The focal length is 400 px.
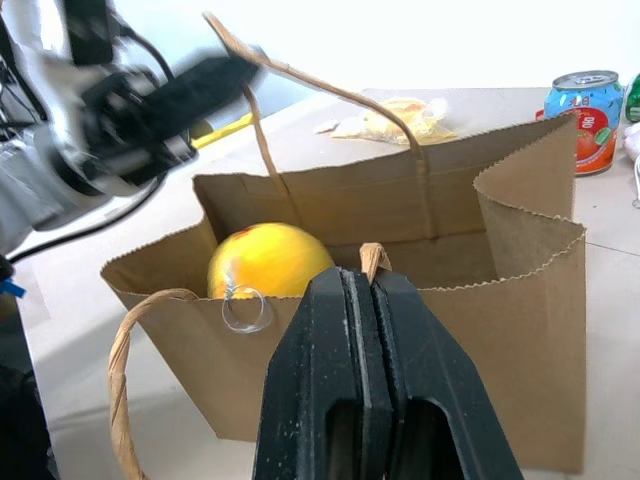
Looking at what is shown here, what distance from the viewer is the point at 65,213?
251mm

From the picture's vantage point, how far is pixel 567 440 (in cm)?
16.4

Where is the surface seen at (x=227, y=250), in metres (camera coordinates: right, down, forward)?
(-0.045, 0.005, 0.206)

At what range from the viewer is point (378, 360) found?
62 mm

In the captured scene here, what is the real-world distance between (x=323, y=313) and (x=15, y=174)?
245mm

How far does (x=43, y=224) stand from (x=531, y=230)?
0.28 m

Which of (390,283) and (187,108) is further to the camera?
(187,108)

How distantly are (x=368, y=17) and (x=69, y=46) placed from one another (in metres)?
0.75

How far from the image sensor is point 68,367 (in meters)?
0.35

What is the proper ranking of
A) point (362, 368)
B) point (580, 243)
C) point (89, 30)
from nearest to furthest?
point (362, 368)
point (580, 243)
point (89, 30)

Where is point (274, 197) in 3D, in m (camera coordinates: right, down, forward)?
(-0.022, -0.023, 0.217)

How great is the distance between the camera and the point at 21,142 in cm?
22.5

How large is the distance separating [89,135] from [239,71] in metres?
0.09

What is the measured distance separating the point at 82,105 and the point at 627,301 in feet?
1.09

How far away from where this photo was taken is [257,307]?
155 millimetres

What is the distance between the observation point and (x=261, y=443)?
0.180 ft

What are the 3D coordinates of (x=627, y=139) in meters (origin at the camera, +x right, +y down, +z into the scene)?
(0.294, -0.095, 0.366)

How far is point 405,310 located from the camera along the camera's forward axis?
72mm

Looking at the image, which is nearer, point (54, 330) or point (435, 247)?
point (435, 247)

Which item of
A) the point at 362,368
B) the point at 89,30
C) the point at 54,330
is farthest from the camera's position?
the point at 54,330

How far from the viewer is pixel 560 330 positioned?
12.8 centimetres
